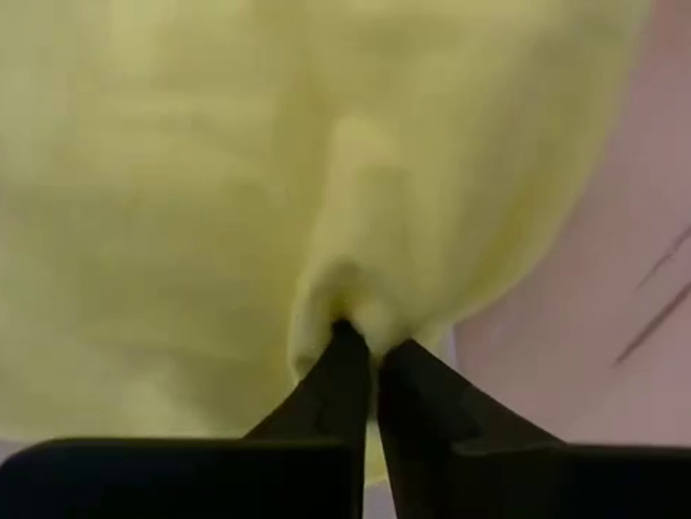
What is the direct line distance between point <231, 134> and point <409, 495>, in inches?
~3 in
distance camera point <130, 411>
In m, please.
Point <130, 411> sits about 0.12 m away.
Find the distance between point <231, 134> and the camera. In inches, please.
Depth: 4 in.
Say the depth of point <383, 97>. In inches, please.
It's about 4 in away.
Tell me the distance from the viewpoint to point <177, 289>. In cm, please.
I'd estimate 12 cm.
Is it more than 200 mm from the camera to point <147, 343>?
no
